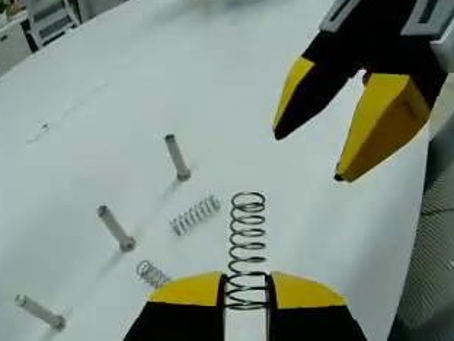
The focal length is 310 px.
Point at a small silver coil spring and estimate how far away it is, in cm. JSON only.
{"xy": [208, 206], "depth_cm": 30.2}
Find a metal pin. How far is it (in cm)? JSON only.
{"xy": [24, 302], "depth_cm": 16.7}
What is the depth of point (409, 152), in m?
0.323
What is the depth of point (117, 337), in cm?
20.0
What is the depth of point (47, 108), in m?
0.530
